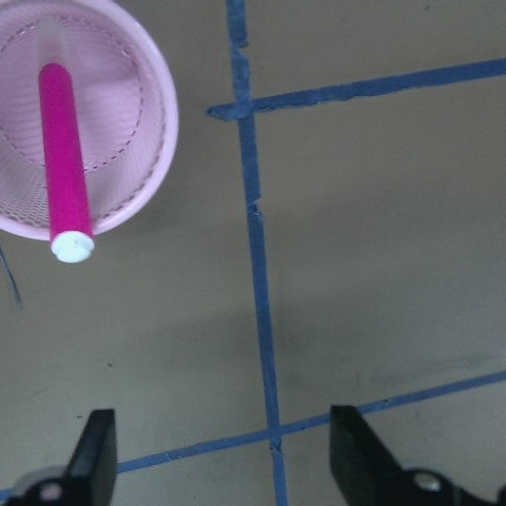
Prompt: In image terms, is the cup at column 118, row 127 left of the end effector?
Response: yep

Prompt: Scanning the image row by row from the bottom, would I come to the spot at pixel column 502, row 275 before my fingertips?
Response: Nope.

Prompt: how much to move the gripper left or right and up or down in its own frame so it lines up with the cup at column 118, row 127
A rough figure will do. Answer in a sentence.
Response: To line the gripper up with the cup at column 118, row 127 in its own frame, it should move 0.05 meters left and 0.11 meters up.

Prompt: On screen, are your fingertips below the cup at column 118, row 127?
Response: Yep.

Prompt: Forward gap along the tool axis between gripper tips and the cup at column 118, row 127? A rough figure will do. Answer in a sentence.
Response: The along-axis distance from the fingertips to the cup at column 118, row 127 works out to 0.12 meters.

